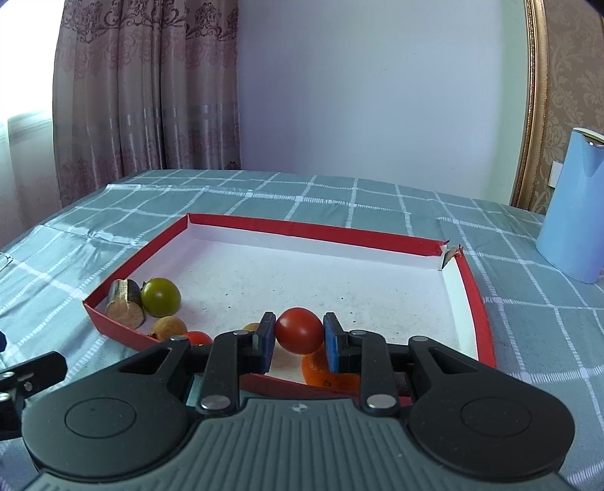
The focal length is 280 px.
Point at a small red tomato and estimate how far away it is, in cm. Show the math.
Pixel: (298, 329)
Edges: (281, 313), (316, 348)
Span in pixels = sqrt((316 - 281)**2 + (348 - 313)**2) = 49 px
Actual span ~ 2.4 cm
Distance from the camera = focal length * actual span / span in pixels = 280 * 2.4 / 49 = 13.7 cm
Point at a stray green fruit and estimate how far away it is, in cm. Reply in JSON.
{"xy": [160, 295], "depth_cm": 21.1}
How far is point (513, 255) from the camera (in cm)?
33.4
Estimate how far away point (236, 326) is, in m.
0.221
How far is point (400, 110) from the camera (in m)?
0.906
